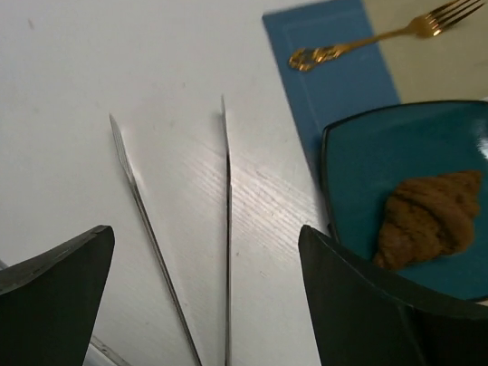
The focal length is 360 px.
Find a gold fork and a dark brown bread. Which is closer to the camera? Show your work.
Gold fork: at (383, 38), depth ≈ 37.4 cm
Dark brown bread: at (428, 216), depth ≈ 28.2 cm
Comparison: 28.2 < 37.4
Closer to the camera: dark brown bread
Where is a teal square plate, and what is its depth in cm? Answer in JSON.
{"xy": [383, 150], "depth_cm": 33.0}
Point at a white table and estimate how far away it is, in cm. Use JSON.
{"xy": [38, 83], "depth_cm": 37.1}
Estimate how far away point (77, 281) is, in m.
0.11
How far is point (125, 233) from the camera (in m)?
0.34
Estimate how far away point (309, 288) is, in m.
0.14
